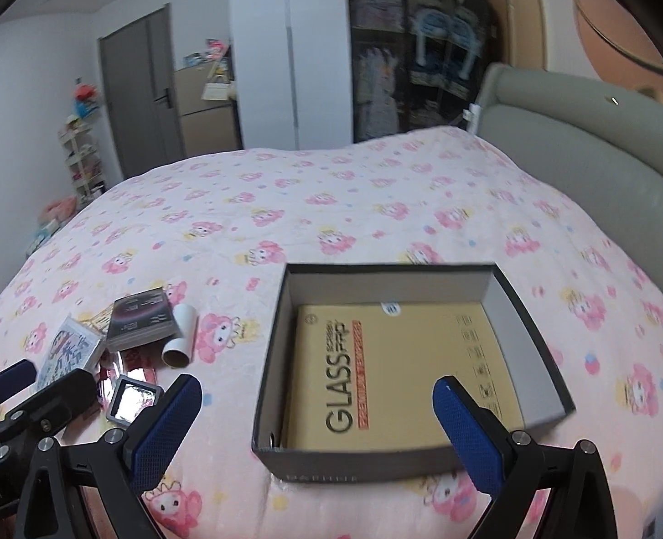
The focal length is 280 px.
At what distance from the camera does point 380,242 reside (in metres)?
0.574

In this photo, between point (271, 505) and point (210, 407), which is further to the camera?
point (210, 407)

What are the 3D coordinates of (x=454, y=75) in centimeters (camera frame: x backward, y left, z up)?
(-151.6, -89.0, 140.5)

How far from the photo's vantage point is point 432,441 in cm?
23.6

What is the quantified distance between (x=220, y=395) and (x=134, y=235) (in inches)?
22.13

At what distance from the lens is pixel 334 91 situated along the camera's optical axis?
162.7 cm

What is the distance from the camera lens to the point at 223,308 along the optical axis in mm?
417

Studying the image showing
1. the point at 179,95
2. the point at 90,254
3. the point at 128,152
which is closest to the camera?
the point at 90,254

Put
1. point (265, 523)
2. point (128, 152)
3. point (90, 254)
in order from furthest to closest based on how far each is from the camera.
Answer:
point (128, 152) → point (90, 254) → point (265, 523)

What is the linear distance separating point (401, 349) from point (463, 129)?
4.206 feet

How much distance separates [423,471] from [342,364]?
0.511ft

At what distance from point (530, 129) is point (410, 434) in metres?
1.142

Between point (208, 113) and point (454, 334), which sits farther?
point (208, 113)

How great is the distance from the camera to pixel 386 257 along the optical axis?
0.532m

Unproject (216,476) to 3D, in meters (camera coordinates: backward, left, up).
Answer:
(-0.224, 0.123, -0.222)

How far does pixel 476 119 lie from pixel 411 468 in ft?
4.679

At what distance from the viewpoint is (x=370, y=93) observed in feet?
5.459

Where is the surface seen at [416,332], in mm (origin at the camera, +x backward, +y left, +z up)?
(-350, -112, -81)

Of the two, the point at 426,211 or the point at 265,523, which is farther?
the point at 426,211

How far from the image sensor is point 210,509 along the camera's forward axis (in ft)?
0.638

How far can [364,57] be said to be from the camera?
1530mm

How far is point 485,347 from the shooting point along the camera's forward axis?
0.327 metres

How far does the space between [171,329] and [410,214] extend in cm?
57.1
